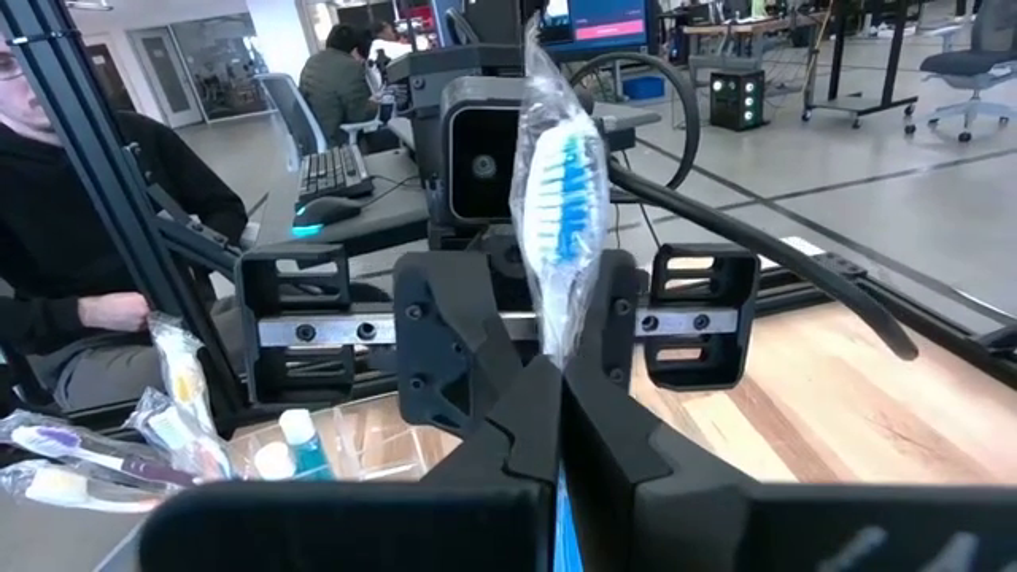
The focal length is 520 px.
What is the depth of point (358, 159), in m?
1.20
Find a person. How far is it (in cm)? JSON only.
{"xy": [72, 239], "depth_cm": 99.2}
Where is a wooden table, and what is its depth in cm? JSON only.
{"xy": [795, 396], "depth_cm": 47.6}
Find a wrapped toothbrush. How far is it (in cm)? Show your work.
Position in the image: (555, 207)
Edge pixels: (511, 189), (609, 196)
Span in pixels = sqrt((609 - 511)**2 + (196 - 189)**2) = 98 px
Real span ~ 2.1 cm
Depth = focal length * real span / span in pixels = 520 * 2.1 / 98 = 11.1 cm
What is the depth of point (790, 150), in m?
3.90
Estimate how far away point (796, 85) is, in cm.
497.5
